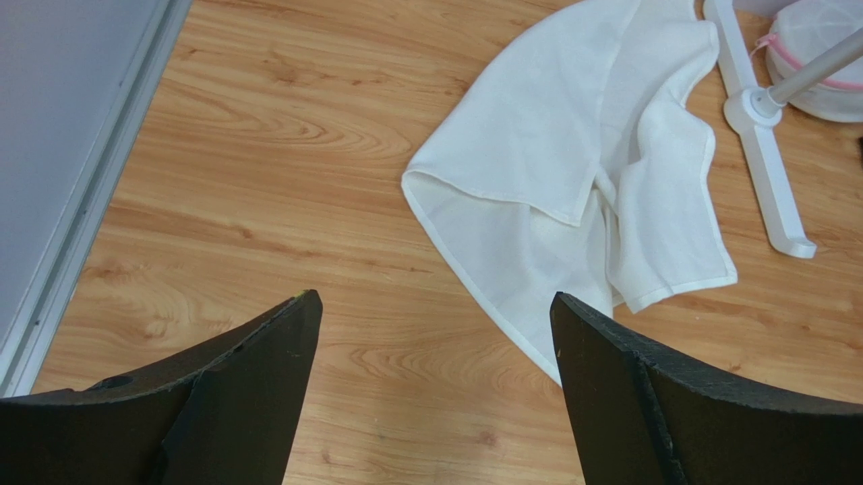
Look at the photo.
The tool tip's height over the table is 0.24 metres.
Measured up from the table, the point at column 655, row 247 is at 0.03 metres.
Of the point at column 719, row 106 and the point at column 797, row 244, the point at column 797, row 244 is higher.
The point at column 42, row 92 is 0.05 metres above the table.
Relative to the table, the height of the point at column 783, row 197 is 0.02 metres.
